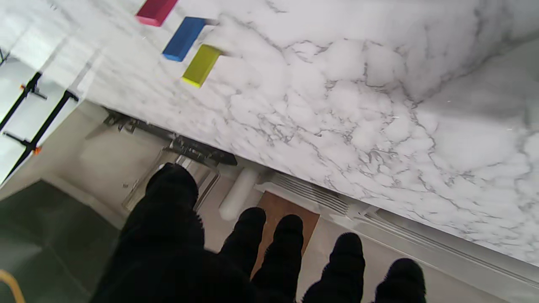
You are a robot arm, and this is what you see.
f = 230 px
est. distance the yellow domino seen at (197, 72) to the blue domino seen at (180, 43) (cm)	3.4
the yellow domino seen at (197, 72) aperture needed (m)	0.021
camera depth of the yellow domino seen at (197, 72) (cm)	22.7
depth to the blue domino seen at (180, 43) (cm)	19.6
